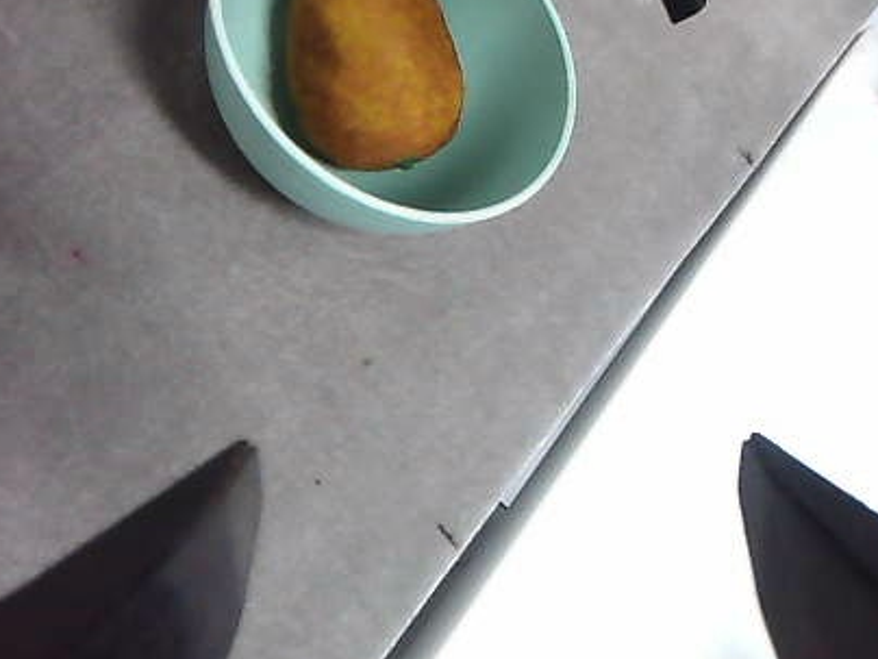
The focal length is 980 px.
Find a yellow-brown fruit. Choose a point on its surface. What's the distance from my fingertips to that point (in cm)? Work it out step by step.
Where the fingertips would meet: at (511, 465), depth ≈ 12.3 cm
Yellow-brown fruit: at (372, 64), depth ≈ 30.0 cm
Ahead = object depth - fingertip depth = 30.0 - 12.3 = 17.7 cm
Right of the fingertips ≈ -4.1 cm
Down from the fingertips ≈ -8.0 cm
Distance = sqrt(ahead^2 + right^2 + down^2) = sqrt(17.7^2 + (-4.1)^2 + (-8.0)^2) = 19.9 cm
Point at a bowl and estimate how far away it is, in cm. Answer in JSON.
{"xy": [253, 120], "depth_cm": 26.7}
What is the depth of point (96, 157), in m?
0.298
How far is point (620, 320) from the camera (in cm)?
37.5
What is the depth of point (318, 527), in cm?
29.4
